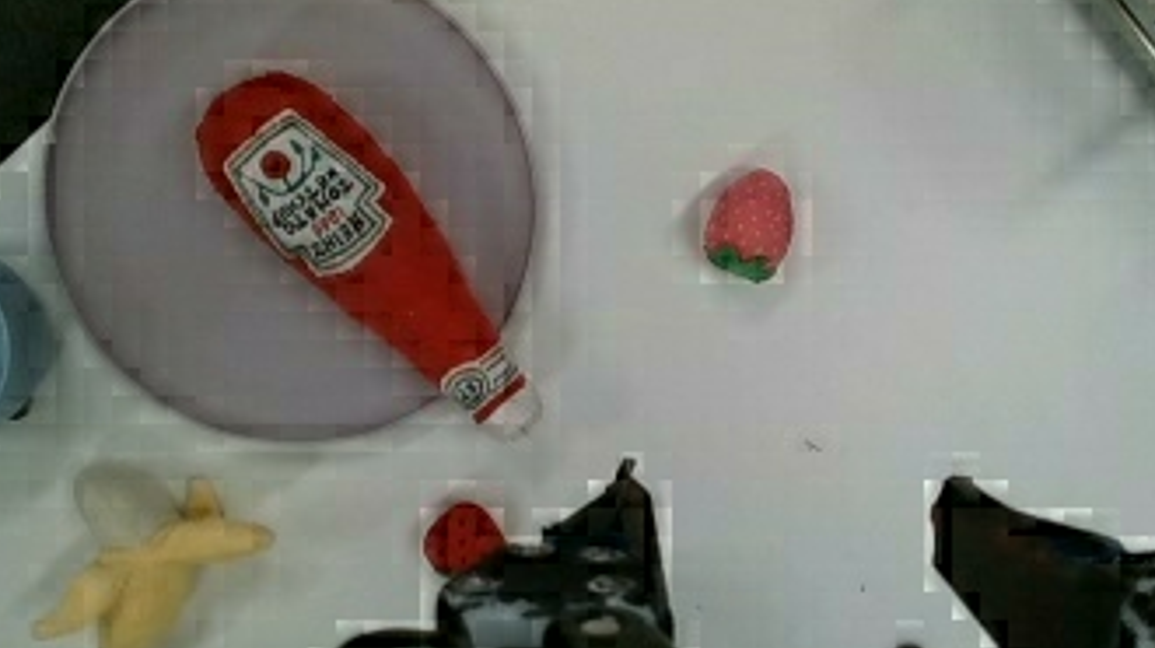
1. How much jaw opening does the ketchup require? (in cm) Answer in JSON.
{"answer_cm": 6.1}
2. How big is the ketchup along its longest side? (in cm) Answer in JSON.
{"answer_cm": 19.1}
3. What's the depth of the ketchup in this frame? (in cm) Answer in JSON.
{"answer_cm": 49.0}
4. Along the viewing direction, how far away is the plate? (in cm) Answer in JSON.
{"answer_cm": 53.3}
